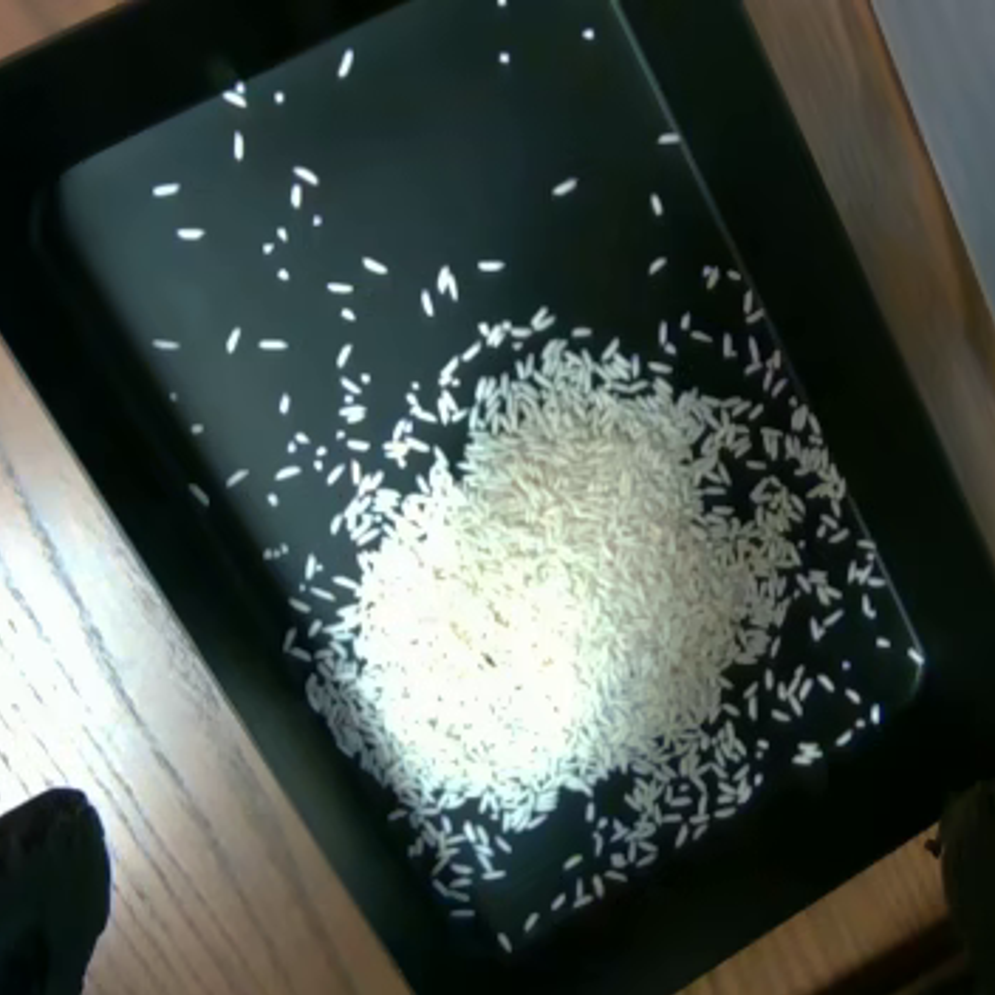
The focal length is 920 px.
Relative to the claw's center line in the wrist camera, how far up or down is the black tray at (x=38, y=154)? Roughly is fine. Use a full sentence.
Aligning the fingers with the black tray, as seen in the wrist camera, takes a vertical move of 0.05 m up.
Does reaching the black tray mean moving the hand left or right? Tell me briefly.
The black tray lies to the gripper's left.
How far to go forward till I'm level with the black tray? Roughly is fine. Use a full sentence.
Counting only the direction the gripper points, the black tray is ahead of the jaw tips by 0.16 m.
